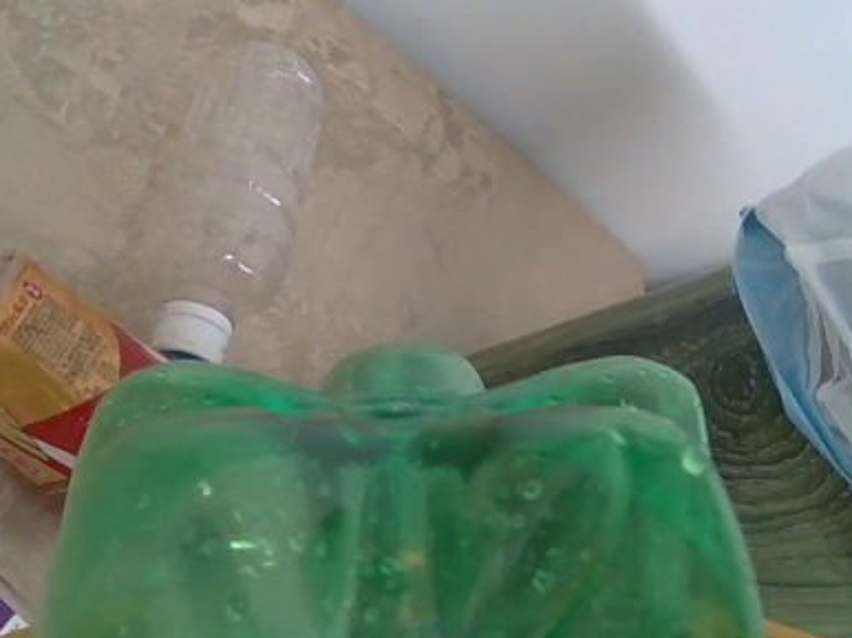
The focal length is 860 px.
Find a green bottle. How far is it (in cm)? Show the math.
Location: (402, 612)
Edges: (47, 605), (758, 605)
Apparent size = 758 − 47 = 711 px
True size ≈ 5.0 cm
Depth = focal length × true size ÷ apparent size = 860 × 5.0 ÷ 711 = 6.0 cm
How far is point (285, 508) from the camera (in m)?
0.060
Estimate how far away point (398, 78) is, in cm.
59.6
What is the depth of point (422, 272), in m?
0.561
